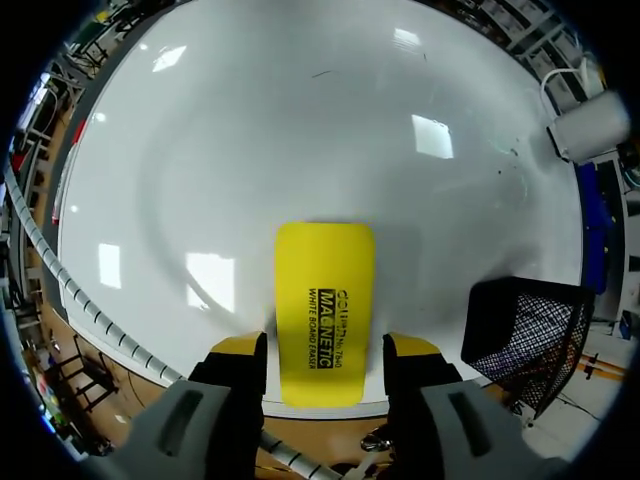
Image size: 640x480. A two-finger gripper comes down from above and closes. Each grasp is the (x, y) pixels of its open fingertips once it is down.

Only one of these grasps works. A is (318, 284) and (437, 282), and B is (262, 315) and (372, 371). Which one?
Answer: B

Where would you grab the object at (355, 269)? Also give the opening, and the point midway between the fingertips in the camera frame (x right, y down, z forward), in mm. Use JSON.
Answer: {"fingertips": [[262, 317], [378, 316]], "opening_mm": 71, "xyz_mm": [-2, 44, 121]}

